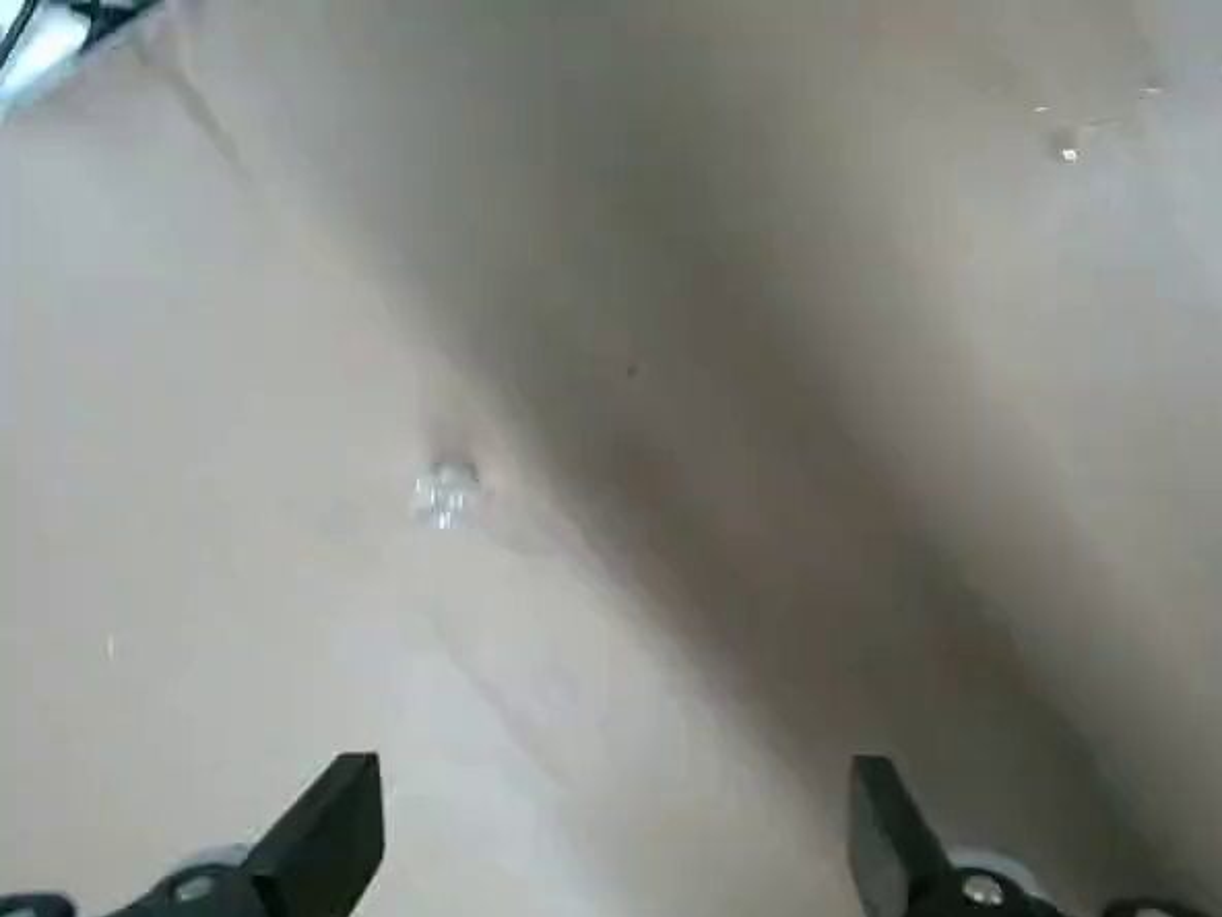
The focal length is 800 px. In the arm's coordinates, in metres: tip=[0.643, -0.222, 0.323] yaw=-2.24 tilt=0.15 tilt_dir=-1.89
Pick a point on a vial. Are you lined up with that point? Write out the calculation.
Vial: at (446, 496)
Where the gripper would land: (582, 552)
Gap right in the image ≈ -0.077 m
Gap up in the image ≈ 0.035 m
Image right, in the arm's axes = (cos(yaw), sin(yaw)) = (cos(-2.24), sin(-2.24)) = (-0.620, -0.784)
Image up, in the arm's axes = (-sin(yaw), cos(yaw)) = (0.784, -0.620)
Move = gap right * image right + gap up * image up = -0.077 * (-0.620, -0.784) + 0.035 * (0.784, -0.620) = (0.075, 0.039) m
Goal = tip + move = (0.643, -0.222) + (0.075, 0.039) = (0.718, -0.183) m
Length of the move = sqrt(0.075^2 + 0.039^2) = 0.085 m
Lined up (within 0.02 m)? 0.085 >= 0.02, so no
